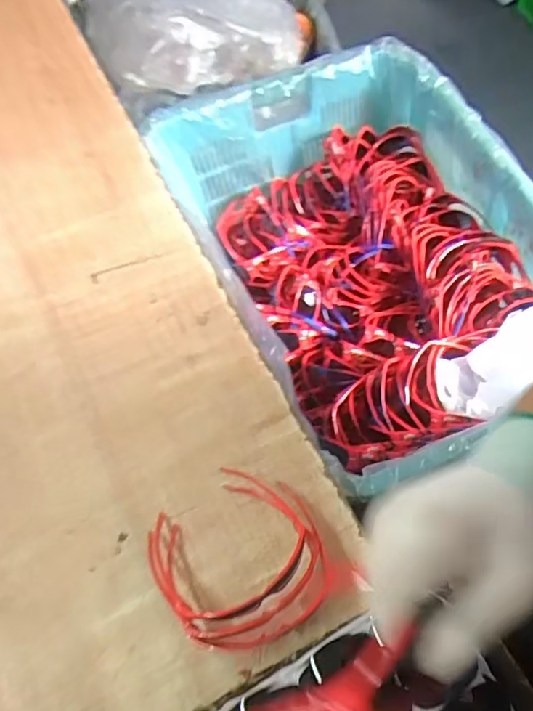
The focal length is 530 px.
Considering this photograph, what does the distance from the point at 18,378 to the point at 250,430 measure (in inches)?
10.14

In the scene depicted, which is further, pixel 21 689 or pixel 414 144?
pixel 414 144

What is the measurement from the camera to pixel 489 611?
0.20 m

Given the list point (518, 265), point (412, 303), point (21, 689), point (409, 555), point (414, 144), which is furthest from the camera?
point (414, 144)

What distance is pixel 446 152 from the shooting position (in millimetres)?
907

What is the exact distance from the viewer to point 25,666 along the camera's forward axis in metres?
0.47

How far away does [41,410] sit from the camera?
625 mm

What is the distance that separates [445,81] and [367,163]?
0.17 metres

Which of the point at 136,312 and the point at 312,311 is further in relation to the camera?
the point at 312,311

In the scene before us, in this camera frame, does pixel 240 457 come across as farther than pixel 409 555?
Yes

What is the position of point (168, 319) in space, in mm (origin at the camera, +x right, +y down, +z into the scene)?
(-100, -27, 671)

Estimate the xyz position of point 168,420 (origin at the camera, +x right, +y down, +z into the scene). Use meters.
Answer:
(-0.095, 0.077, 0.594)

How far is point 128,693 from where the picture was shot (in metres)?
0.44

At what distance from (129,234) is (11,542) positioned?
0.38 metres

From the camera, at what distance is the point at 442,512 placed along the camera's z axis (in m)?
0.22

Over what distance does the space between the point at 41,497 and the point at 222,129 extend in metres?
0.62

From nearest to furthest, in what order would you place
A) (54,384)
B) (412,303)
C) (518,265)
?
1. (54,384)
2. (518,265)
3. (412,303)

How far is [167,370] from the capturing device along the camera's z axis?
0.63 meters

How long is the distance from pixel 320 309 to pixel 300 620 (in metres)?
0.54

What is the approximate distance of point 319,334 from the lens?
87.2 cm

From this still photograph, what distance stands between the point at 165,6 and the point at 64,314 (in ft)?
3.78

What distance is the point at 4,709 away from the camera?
45.5 cm

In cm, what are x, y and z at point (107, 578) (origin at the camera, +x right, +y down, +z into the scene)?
(-14.4, 21.4, 50.7)
